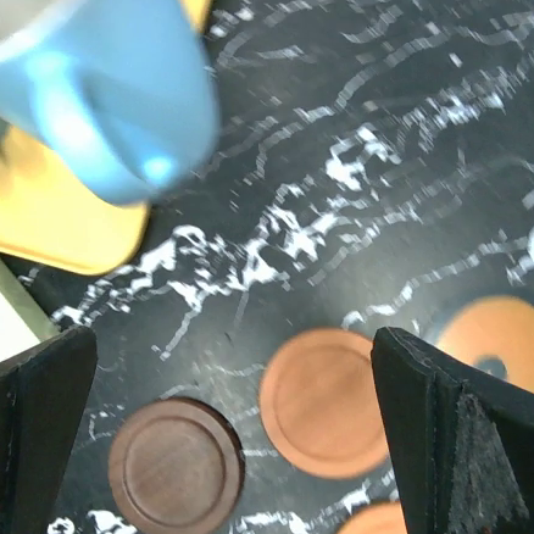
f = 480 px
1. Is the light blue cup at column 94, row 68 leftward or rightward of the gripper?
Left.
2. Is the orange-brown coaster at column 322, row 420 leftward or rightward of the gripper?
Right.
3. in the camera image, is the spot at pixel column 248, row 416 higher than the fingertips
No.
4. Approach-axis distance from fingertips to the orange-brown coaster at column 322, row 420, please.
0.038 metres.
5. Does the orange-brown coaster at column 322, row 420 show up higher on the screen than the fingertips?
No.
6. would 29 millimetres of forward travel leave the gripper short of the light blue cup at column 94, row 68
Yes.
